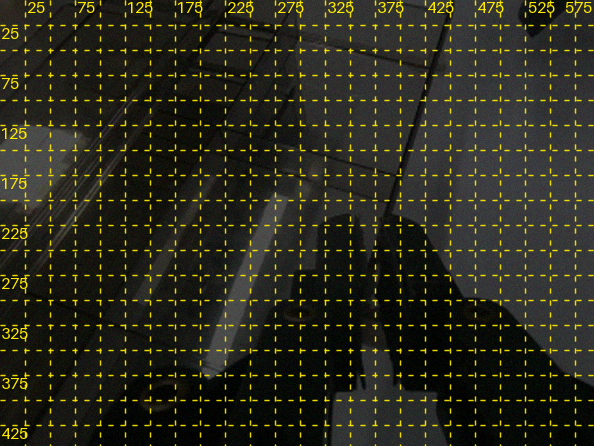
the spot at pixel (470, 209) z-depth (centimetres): 21.2
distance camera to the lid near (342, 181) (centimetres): 23.0
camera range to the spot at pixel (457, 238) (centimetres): 20.5
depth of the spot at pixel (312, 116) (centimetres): 25.6
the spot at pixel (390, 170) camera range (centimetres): 23.0
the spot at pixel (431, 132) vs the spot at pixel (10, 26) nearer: spot at pixel (431, 132)
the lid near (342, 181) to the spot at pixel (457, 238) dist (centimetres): 7.1
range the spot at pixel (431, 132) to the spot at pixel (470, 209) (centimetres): 5.6
